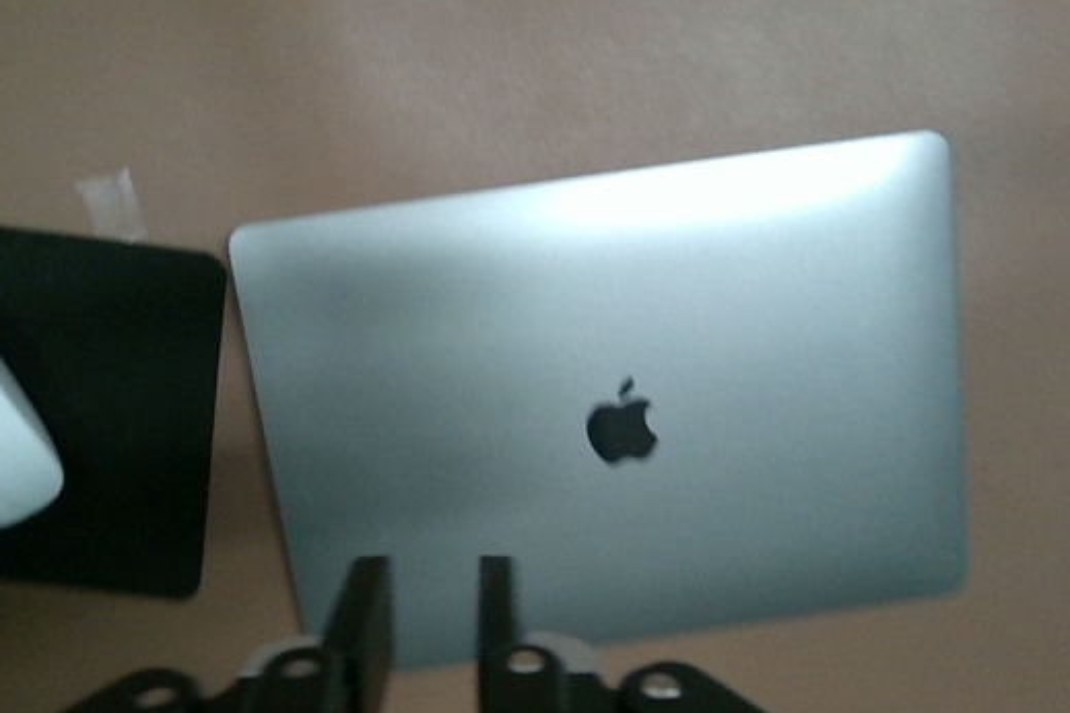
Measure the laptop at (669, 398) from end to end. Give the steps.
True size ≈ 30.2 cm
Edges: (270, 455), (957, 358)
Apparent size = sqrt((957 - 270)^2 + (455 - 358)^2) = 694 px
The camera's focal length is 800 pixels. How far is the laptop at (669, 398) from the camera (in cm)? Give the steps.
Distance from the camera = focal length * true size / apparent size = 800 * 30.2 / 694 = 34.8 cm
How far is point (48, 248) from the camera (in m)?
0.34
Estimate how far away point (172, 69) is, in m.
0.33
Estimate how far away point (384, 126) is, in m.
0.33
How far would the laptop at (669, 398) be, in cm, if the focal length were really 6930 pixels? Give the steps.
Distance from the camera = focal length * true size / apparent size = 6930 * 30.2 / 694 = 301.6 cm
